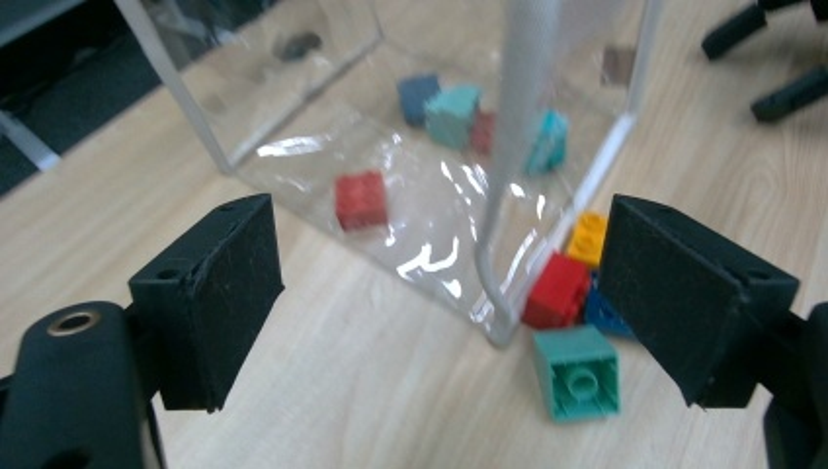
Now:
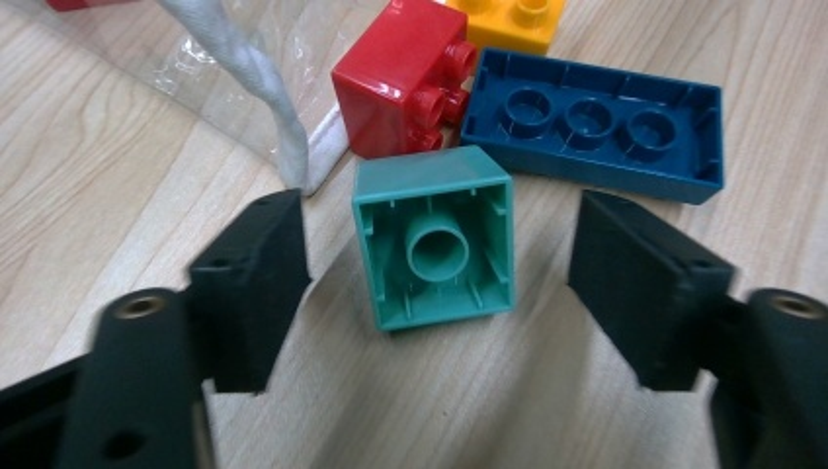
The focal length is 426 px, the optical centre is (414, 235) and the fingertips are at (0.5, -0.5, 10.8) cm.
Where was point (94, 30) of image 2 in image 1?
[367, 244]
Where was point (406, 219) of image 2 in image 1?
[568, 369]
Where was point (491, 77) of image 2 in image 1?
[595, 283]
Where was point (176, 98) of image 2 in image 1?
[419, 285]
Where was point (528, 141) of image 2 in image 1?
[614, 320]
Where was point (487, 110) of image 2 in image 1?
[594, 303]
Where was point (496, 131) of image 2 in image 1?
[599, 314]
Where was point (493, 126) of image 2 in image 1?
[597, 311]
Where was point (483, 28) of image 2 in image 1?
[591, 260]
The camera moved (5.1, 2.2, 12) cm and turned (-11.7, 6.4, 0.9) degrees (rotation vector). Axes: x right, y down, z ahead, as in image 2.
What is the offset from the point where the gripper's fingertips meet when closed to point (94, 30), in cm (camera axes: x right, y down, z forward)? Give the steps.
In image 1: (367, 244)
Lens distortion: small
Without the rotation = (367, 244) rotated by (11.7, -6.4, -0.9) degrees = (316, 157)
Shift in x = 316 - 94 = 222 px
Pixels from centre = 316 - 414 = -98 px
Depth = (focal length · move right - pixels from centre · move ahead) / shift = (426 · 5.1 - (-98) · 12) / 222 = (2172.6 - (-1176)) / 222 = 3348.6 / 222 = 15.1 cm
Right of the camera ≈ -11.5 cm
Down from the camera ≈ -7.4 cm
Offset = (right, down, depth) - fingertips = (-11.5, -7.4, 15.1) - (0.5, -0.5, 10.8) = (-12.0, -6.9, 4.3) cm
Between the fingers? no
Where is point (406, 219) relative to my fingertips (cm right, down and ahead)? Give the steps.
In image 1: (568, 369)
Lens distortion: small
Without the rotation = (568, 369) rotated by (11.7, -6.4, -0.9) degrees = (512, 273)
Shift in x = 512 - 406 = 106 px
Pixels from centre = 512 - 414 = 98 px
Depth = (focal length · move right - pixels from centre · move ahead) / shift = (426 · 5.1 - 98 · 12) / 106 = (2172.6 - 1176) / 106 = 996.6 / 106 = 9.4 cm
Right of the camera = (x - centre x) · depth / focal length = (406 - 414) · 9.4 / 426 = -0.2 cm
Down from the camera = (y - centre y) · depth / focal length = (219 - 235) · 9.4 / 426 = -0.4 cm
Offset = (right, down, depth) - fingertips = (-0.2, -0.4, 9.4) - (0.5, -0.5, 10.8) = (-0.7, 0.1, -1.4) cm
Between the fingers? yes
